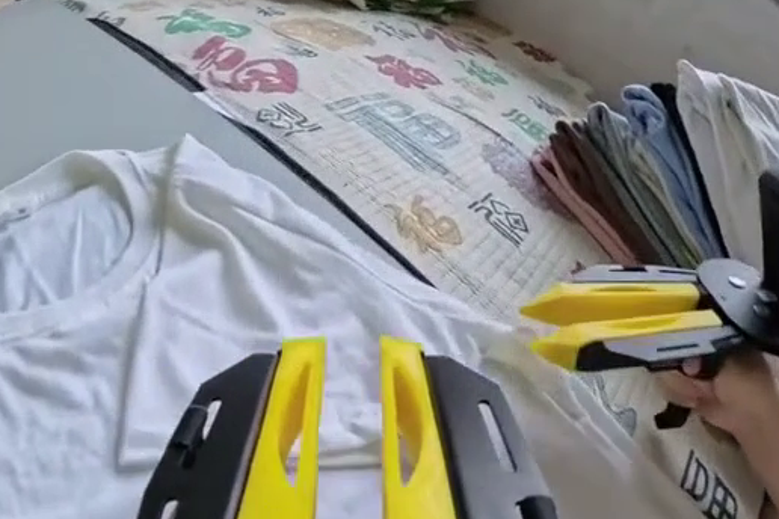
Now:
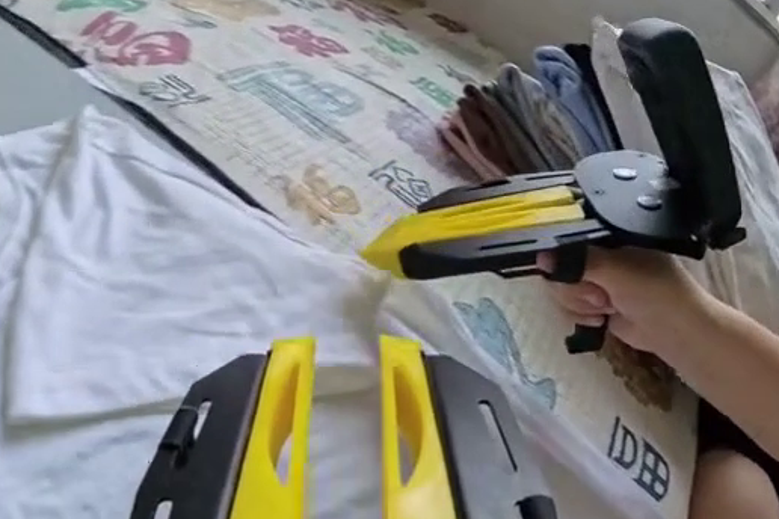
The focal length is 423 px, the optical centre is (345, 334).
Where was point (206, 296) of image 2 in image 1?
[327, 313]
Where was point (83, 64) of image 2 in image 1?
[201, 88]
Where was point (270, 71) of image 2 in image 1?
[373, 102]
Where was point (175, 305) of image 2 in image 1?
[300, 320]
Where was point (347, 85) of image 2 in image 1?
[444, 117]
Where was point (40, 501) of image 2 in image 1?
hidden
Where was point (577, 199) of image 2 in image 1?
moved
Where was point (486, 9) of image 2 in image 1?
[572, 39]
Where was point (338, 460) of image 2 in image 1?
hidden
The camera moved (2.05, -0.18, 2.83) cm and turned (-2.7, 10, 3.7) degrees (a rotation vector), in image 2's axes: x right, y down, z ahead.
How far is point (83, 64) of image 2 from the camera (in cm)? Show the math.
Match in image 1: (201, 88)
Lens distortion: too large to triangulate
Depth ~ 33.7 cm
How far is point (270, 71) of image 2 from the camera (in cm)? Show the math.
Match in image 1: (373, 102)
Lens distortion: too large to triangulate
Depth ~ 45.1 cm
